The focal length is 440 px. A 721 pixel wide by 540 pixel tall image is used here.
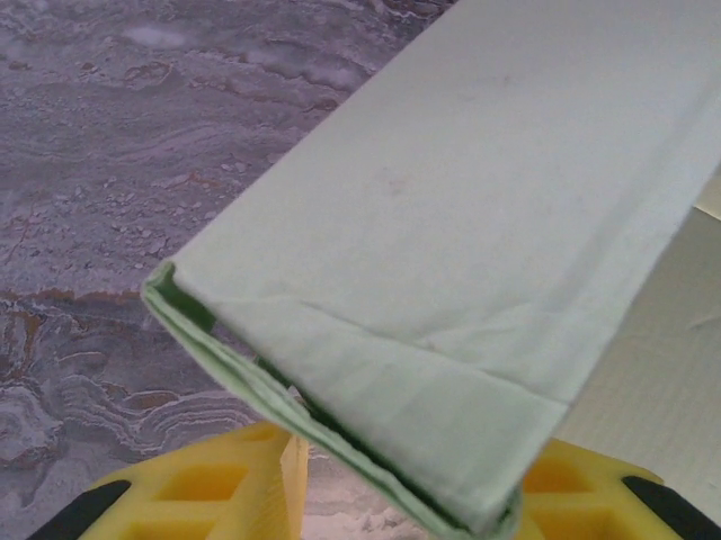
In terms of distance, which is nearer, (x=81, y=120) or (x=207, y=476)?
(x=207, y=476)

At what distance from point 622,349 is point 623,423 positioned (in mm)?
23

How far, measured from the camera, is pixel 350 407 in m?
0.06

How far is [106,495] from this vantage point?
60 millimetres

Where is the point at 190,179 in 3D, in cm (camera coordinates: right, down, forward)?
(-7.0, -3.6, 17.5)

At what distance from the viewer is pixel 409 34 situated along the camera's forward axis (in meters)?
0.20

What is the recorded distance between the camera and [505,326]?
0.212 ft

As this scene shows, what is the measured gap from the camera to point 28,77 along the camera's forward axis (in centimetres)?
20.4

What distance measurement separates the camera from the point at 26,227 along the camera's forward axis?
0.17 m

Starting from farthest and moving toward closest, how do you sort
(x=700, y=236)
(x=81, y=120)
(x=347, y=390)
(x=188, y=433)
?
(x=81, y=120), (x=700, y=236), (x=188, y=433), (x=347, y=390)

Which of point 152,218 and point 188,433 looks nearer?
point 188,433

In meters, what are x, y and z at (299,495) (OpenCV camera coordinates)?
(-0.013, 0.044, 0.086)

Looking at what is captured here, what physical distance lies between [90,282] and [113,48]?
0.411 ft

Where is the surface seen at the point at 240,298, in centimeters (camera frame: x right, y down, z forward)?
(-1.9, 0.4, 6.8)

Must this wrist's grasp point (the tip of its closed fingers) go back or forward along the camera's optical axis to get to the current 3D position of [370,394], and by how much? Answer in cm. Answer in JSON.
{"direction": "back", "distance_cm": 3.2}

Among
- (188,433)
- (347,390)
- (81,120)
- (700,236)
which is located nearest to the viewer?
(347,390)

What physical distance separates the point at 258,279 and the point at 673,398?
5.20 inches

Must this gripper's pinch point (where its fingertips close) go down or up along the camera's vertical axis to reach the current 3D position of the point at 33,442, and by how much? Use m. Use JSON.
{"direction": "down", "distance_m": 0.018}

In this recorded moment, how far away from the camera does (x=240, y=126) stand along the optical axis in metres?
0.19

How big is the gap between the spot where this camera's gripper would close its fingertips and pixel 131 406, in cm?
8.8

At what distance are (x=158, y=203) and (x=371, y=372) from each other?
0.465ft

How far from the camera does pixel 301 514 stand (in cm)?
8.5

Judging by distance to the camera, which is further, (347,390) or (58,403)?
(58,403)

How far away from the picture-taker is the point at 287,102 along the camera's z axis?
190 mm

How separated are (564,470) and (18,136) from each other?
234 mm

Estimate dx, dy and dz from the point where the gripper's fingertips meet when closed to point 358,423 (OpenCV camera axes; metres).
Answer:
(-0.002, -0.014, -0.033)

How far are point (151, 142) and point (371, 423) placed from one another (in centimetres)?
17.1
